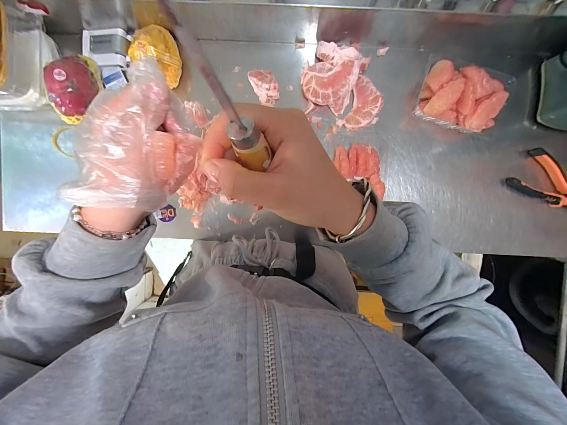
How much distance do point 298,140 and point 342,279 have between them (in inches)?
11.24

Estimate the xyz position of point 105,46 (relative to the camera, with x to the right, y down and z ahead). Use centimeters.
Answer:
(-34.6, -32.3, 46.5)

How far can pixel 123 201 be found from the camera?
6.77 inches

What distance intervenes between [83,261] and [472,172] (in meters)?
0.670

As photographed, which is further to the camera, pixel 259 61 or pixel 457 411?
pixel 259 61

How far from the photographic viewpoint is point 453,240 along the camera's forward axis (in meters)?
0.517

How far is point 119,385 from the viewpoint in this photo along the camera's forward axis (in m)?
0.137

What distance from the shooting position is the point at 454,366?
203 mm

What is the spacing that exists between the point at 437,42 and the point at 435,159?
0.253 meters

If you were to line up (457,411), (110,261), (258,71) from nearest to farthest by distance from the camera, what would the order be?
(457,411)
(110,261)
(258,71)

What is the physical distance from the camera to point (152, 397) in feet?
0.439

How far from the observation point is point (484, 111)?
1.466 feet

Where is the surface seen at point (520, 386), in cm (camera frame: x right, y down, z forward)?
(17.9, 13.1, 18.0)

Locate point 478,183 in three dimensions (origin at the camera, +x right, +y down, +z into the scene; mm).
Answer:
(423, -64, 519)

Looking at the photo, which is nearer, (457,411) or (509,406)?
(457,411)

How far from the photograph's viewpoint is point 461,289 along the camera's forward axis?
0.818 ft

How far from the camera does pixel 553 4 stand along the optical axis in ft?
1.323

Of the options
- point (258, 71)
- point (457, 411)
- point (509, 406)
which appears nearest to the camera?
point (457, 411)

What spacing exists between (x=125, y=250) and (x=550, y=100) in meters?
0.772

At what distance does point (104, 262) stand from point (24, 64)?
1.605ft

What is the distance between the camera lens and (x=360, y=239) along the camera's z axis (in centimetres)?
20.2

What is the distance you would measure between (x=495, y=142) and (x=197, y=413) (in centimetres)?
68.3

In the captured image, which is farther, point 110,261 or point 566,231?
point 566,231
